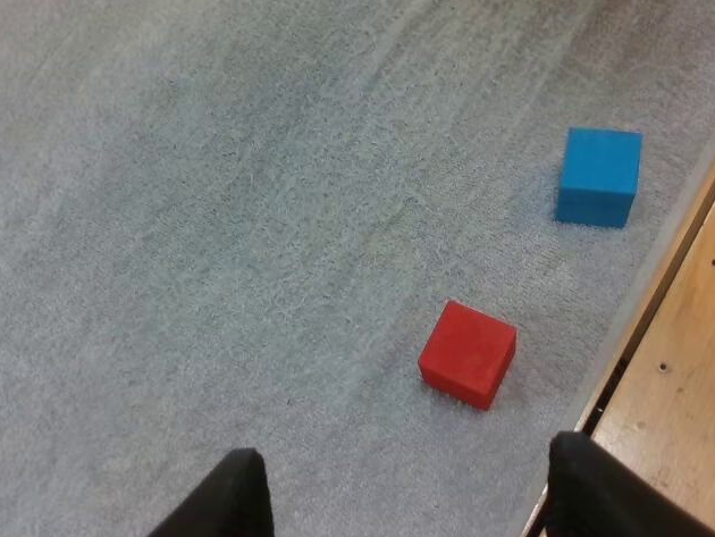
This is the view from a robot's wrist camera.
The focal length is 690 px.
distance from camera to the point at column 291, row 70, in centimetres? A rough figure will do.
49 cm

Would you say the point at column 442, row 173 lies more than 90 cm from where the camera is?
no

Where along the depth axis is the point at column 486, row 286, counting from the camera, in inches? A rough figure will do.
16 in

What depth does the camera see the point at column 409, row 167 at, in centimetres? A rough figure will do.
45 cm

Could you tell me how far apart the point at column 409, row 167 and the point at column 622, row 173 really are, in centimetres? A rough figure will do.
13 cm

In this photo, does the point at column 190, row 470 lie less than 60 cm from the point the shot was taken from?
yes

